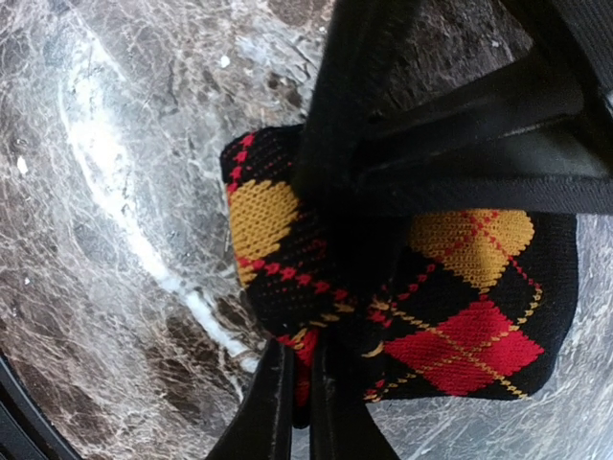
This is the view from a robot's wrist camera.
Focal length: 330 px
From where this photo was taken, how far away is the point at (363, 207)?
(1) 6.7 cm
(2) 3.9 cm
1
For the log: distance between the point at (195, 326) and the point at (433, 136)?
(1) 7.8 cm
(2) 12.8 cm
1
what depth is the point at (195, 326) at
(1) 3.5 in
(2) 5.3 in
1
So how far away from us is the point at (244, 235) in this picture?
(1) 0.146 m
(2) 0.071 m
2
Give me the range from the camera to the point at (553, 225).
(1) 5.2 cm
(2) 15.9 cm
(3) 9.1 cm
3
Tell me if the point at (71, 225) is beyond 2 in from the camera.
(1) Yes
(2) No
1
